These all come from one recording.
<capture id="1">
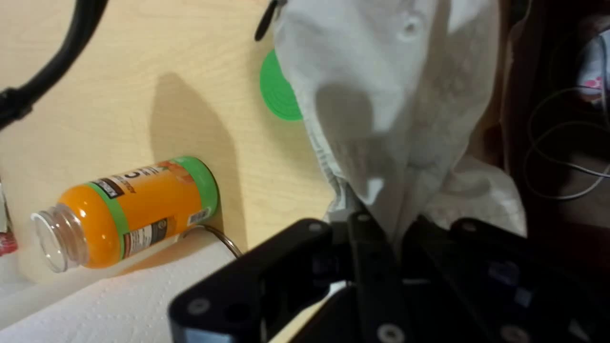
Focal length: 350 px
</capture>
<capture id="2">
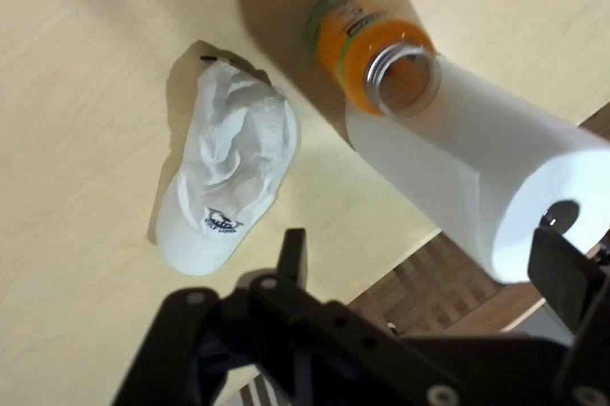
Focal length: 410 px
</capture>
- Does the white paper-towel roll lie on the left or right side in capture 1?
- Left.
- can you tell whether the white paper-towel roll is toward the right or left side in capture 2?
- Right.
